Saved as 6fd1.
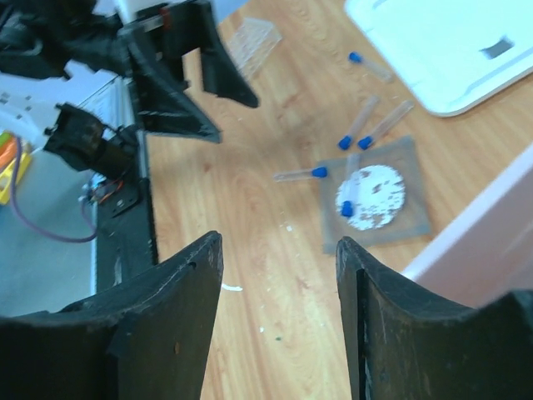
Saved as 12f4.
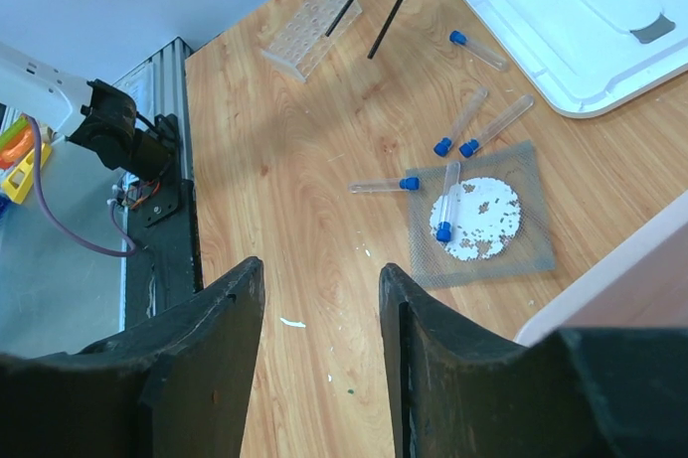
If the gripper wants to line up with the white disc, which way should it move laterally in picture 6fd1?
Right
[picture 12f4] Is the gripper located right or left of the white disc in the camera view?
Left
